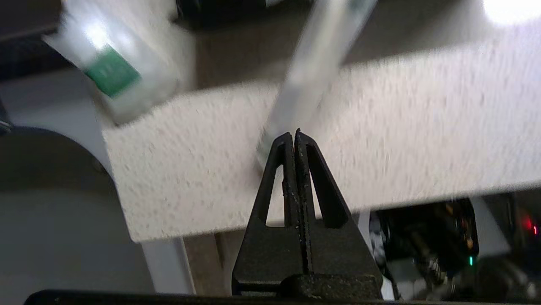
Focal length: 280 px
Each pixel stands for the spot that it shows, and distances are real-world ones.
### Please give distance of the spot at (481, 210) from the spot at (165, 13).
~1.040 meters.

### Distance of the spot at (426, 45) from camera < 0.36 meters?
Yes.

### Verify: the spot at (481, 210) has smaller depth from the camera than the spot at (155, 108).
No.

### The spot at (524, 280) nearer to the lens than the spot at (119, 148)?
No.

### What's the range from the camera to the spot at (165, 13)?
~0.217 meters.

